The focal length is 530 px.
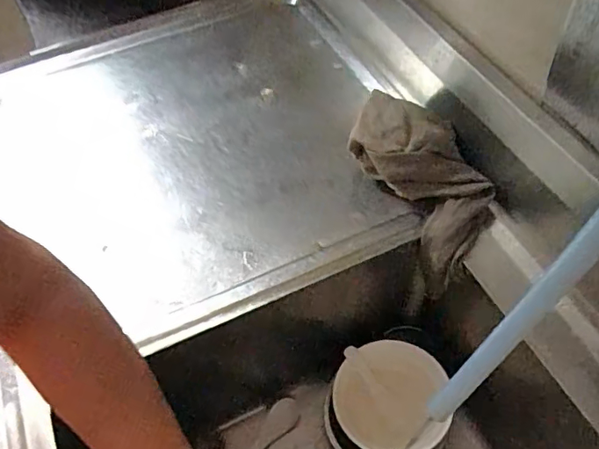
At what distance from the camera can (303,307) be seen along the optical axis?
0.737 metres

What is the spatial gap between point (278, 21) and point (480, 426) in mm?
730

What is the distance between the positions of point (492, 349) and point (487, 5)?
0.638 m

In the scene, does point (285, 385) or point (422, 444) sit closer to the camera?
point (422, 444)

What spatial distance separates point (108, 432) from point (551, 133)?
50.1cm

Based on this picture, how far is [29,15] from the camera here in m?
1.194

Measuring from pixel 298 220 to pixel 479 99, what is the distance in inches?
9.89

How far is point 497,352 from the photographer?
1.321 feet

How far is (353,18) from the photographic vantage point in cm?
80.9

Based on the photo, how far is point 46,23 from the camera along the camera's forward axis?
1.176 meters

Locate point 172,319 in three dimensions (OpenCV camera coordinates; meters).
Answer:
(-0.139, 0.104, 0.576)

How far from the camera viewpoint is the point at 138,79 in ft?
2.775

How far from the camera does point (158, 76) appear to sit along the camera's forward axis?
0.843 m

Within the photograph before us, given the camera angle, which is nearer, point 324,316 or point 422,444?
point 422,444

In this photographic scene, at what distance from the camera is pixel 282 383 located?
0.756 m

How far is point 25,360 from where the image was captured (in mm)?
366

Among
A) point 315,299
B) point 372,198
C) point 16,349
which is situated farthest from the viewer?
point 315,299

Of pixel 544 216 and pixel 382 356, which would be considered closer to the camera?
pixel 544 216

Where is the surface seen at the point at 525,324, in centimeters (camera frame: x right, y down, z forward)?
(16.8, 7.4, 38.4)

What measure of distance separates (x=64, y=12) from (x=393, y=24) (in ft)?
2.720

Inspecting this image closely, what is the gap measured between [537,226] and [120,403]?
0.465 meters

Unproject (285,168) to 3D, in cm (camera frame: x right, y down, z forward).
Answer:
(-1.8, -7.4, 69.7)

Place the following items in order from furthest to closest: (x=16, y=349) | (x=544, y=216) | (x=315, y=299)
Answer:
(x=315, y=299), (x=544, y=216), (x=16, y=349)
